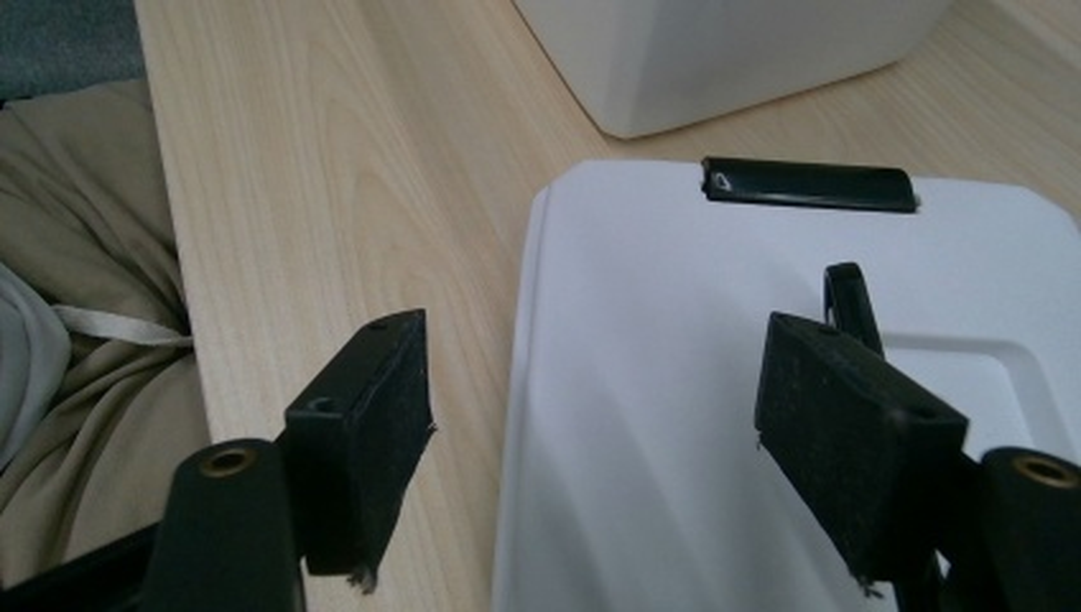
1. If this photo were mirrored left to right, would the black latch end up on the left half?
yes
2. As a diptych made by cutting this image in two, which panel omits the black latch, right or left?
left
